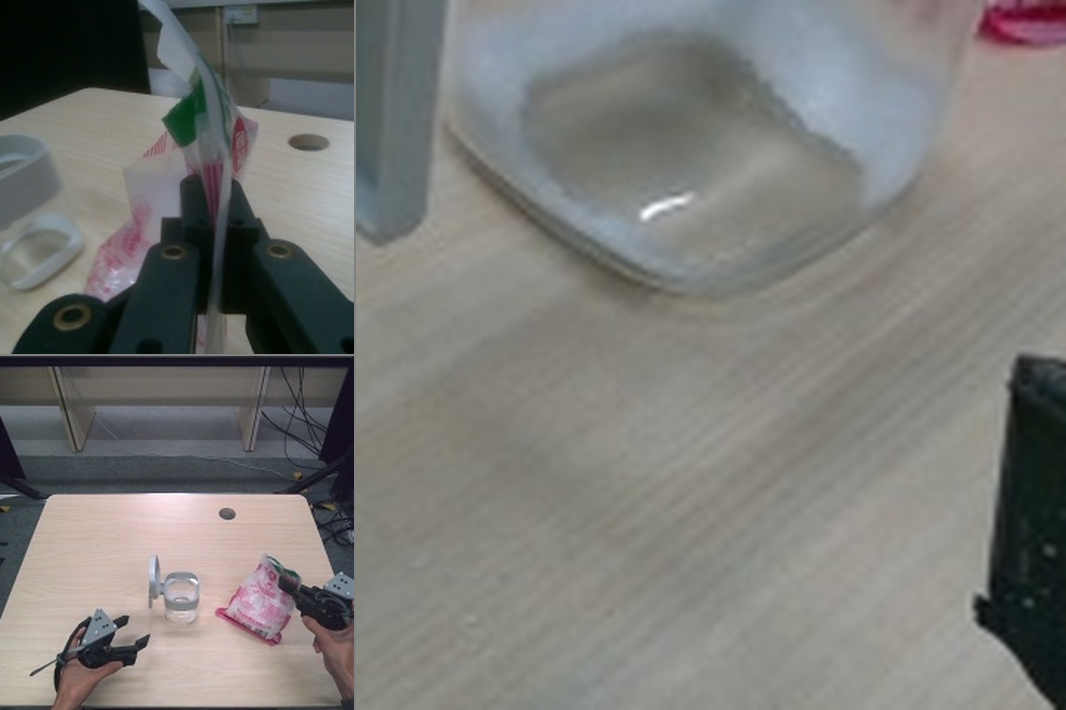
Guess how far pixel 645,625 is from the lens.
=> Roughly 14.8 cm from the viewpoint.
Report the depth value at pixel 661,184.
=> That's 19.7 cm.
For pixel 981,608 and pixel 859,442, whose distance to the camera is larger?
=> pixel 859,442
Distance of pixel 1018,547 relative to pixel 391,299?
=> Best guess: 10.9 cm.
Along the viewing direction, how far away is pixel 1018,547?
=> Pixel 1018,547 sits about 10.1 cm away.
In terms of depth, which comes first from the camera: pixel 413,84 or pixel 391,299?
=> Pixel 413,84, it seems.
